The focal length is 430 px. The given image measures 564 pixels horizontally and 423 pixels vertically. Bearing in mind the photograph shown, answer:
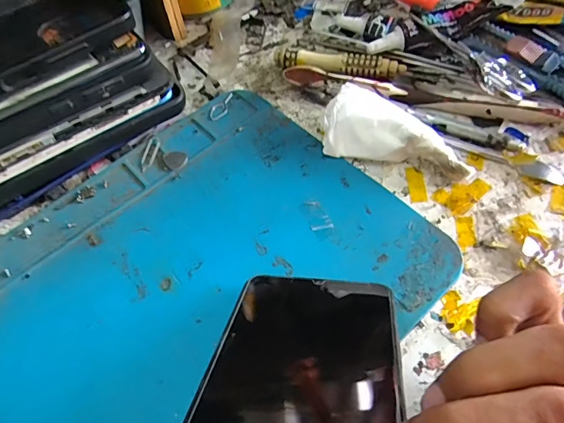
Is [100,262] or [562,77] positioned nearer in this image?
[100,262]

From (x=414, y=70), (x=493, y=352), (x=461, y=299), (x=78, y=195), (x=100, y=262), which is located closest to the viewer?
(x=493, y=352)

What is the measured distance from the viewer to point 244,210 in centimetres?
25.5

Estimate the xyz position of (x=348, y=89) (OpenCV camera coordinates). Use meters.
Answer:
(0.042, -0.076, 0.272)

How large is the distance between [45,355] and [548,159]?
307 mm

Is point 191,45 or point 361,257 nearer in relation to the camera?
point 361,257

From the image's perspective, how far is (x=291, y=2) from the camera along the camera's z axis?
36.4cm

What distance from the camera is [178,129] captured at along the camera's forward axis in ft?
0.966

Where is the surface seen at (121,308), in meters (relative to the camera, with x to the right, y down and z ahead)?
(-0.084, 0.051, 0.228)

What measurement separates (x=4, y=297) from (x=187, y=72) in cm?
19.5

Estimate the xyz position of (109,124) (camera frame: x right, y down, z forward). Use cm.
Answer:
(-10.4, -5.2, 26.3)

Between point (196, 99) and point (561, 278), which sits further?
point (196, 99)

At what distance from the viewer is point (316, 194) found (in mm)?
258

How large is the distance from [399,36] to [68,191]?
0.799ft

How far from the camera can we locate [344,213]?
0.250 metres

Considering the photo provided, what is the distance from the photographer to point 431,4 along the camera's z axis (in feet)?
1.123

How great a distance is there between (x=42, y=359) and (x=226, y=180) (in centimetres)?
13.7

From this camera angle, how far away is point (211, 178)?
10.58 inches

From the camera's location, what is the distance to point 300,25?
352 mm

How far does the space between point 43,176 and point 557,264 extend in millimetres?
304

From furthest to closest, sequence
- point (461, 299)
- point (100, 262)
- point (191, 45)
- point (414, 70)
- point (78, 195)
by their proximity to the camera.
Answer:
point (191, 45) > point (414, 70) > point (78, 195) > point (100, 262) > point (461, 299)

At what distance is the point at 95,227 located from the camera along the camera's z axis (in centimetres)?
25.5
